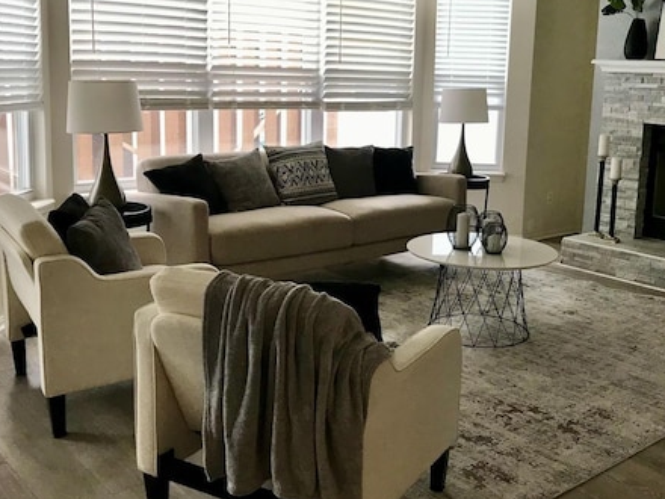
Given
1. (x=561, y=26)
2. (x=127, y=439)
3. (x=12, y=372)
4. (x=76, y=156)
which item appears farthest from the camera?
(x=561, y=26)

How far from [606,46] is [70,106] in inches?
165

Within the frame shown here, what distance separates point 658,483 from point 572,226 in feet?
14.9

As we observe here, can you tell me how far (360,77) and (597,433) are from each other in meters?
3.91

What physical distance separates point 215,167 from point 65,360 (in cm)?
225

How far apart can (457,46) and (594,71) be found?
3.93 feet

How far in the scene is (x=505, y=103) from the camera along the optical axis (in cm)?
671

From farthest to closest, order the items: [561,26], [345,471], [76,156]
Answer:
1. [561,26]
2. [76,156]
3. [345,471]

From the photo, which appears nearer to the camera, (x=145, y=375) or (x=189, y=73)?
(x=145, y=375)

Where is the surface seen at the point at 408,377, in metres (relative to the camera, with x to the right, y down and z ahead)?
(0.22, 0.37, 2.26)

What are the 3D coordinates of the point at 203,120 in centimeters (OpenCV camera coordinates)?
(-93, -93, 565)

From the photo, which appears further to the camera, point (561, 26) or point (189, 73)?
point (561, 26)

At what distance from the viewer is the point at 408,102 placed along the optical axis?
6743 mm

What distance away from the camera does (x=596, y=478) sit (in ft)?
9.47

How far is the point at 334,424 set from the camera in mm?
2097

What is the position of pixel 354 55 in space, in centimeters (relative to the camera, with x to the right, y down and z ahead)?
(18, -158, 629)

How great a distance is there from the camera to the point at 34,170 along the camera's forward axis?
16.2ft

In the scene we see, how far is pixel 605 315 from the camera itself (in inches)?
187

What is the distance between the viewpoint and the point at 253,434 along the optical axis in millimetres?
2188

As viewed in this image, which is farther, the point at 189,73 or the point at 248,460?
the point at 189,73

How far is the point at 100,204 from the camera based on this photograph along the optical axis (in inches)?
139

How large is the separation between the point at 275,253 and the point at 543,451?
227 centimetres

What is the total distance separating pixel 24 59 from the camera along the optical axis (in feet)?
15.2
